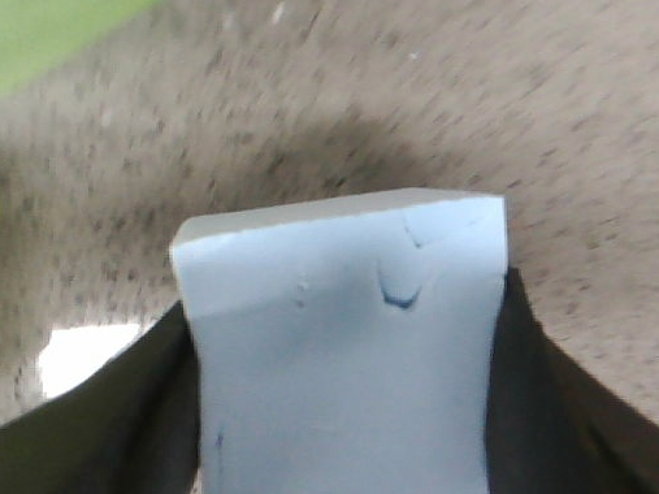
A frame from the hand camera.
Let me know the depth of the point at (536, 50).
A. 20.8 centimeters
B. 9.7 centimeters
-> A
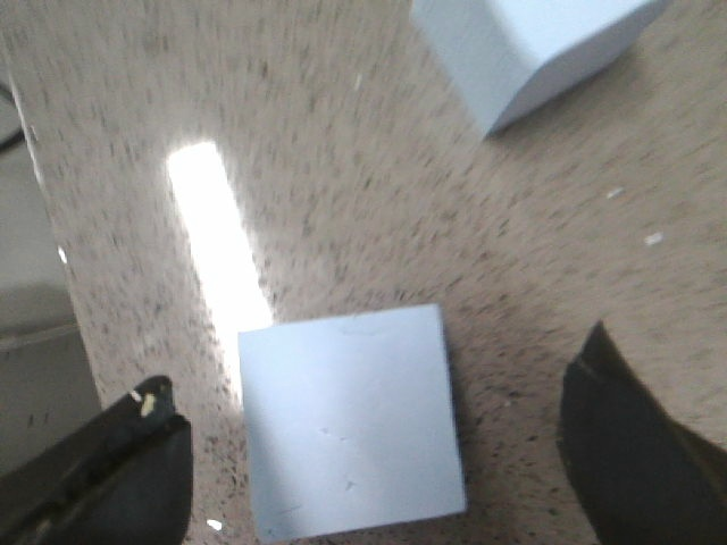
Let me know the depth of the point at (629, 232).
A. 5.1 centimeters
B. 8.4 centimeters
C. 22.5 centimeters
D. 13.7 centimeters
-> C
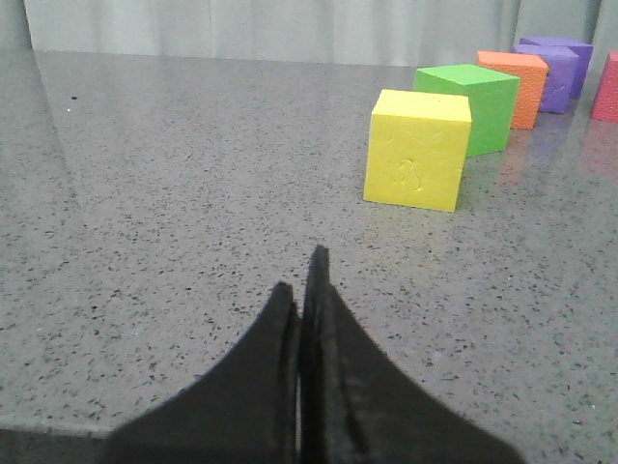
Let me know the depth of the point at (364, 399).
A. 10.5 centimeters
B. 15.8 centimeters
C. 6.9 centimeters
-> C
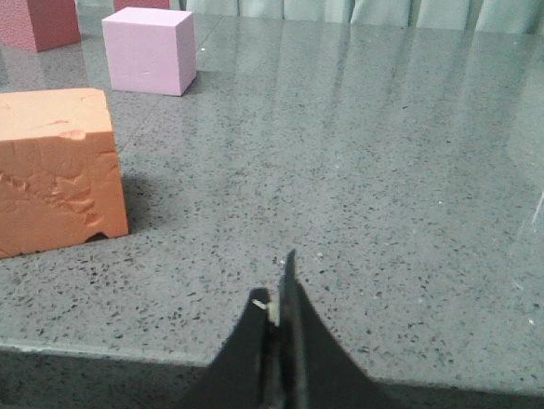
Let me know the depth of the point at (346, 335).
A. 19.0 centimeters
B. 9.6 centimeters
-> A
